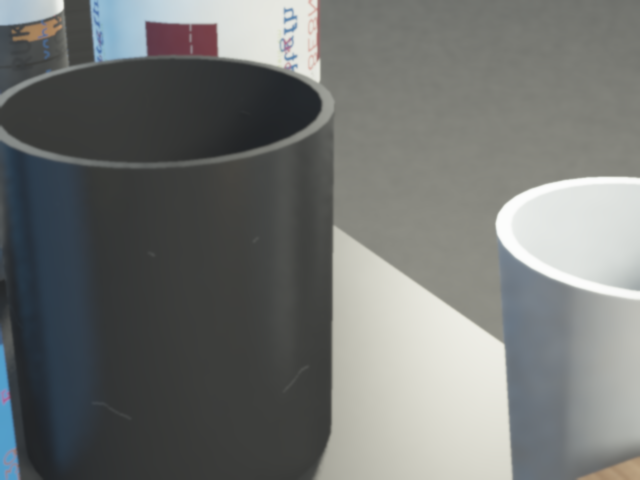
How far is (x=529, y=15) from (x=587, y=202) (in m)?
2.95

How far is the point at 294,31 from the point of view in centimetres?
38.7

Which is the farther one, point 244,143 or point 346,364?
point 346,364

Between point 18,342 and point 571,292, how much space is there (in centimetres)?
14.5

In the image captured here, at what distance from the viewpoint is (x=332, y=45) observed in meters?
2.90

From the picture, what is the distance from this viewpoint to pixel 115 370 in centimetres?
29.2

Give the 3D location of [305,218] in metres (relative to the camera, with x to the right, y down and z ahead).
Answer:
(-0.004, -0.005, 0.296)

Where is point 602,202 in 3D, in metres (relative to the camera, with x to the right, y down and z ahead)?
(0.070, -0.009, 0.298)

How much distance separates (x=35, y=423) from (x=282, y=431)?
0.213ft

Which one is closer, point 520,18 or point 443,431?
point 443,431

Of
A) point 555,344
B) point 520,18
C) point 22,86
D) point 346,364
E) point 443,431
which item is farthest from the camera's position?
point 520,18

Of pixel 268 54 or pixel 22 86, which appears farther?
pixel 268 54

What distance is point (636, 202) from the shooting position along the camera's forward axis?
0.978ft

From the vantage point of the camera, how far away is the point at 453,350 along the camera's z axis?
0.39 meters

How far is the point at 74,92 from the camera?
33.8 cm

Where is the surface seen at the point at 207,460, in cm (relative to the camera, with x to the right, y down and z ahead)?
(-2.8, 5.5, 30.4)

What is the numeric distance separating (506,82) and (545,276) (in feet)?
8.00

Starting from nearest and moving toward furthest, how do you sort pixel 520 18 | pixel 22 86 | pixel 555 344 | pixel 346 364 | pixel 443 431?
pixel 555 344, pixel 22 86, pixel 443 431, pixel 346 364, pixel 520 18

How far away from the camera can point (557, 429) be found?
0.27 m

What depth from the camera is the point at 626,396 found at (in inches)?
10.03

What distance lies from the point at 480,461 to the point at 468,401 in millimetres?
30

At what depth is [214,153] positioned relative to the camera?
356 mm
